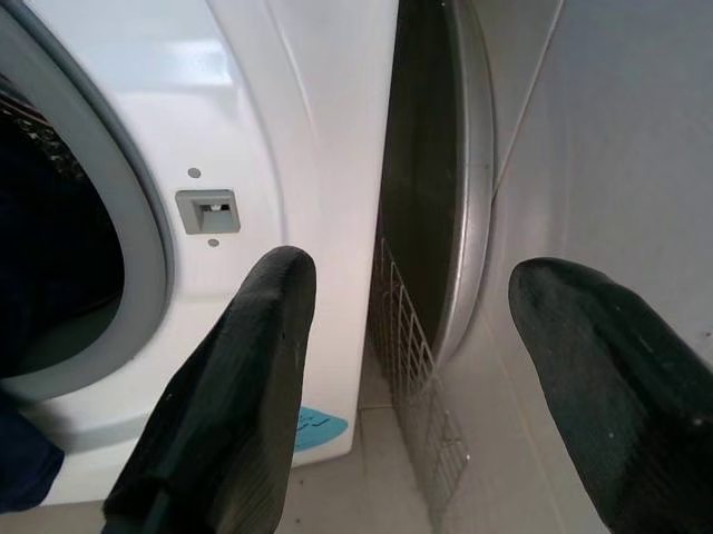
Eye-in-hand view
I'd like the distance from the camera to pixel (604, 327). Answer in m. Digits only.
0.068

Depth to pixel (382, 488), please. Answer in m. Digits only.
0.569

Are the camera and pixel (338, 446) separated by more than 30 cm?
Yes

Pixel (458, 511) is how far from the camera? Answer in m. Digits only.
0.492

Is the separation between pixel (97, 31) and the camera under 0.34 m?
Yes

